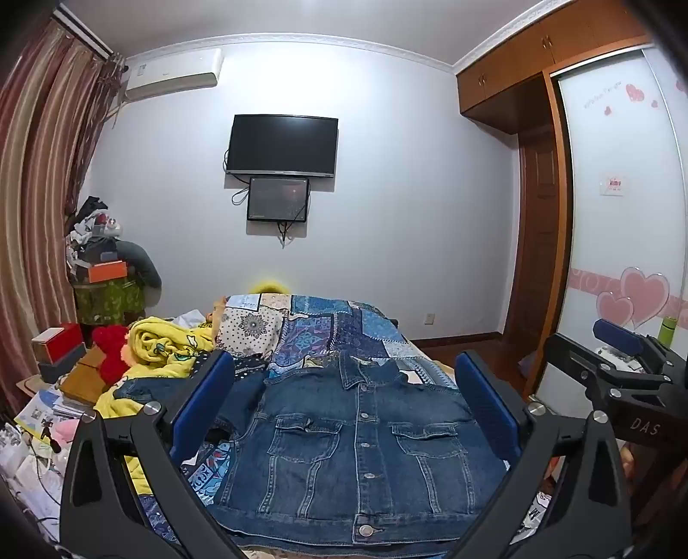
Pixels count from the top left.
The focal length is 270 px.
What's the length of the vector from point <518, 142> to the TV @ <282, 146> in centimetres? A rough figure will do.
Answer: 219
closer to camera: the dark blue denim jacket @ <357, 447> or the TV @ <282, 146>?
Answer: dark blue denim jacket
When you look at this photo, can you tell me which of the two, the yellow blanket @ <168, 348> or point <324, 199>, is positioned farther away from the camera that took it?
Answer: point <324, 199>
